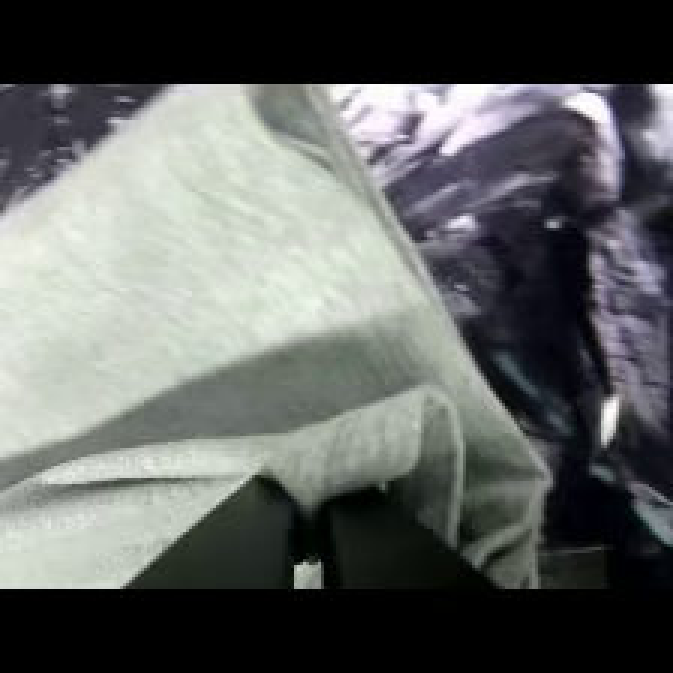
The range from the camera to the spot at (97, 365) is 8.7 in.
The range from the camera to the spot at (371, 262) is 7.0 in.
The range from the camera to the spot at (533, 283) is 6.7 in.
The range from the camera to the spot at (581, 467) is 7.4 in.
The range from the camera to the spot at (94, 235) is 8.1 in.
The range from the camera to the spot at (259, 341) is 7.7 in.
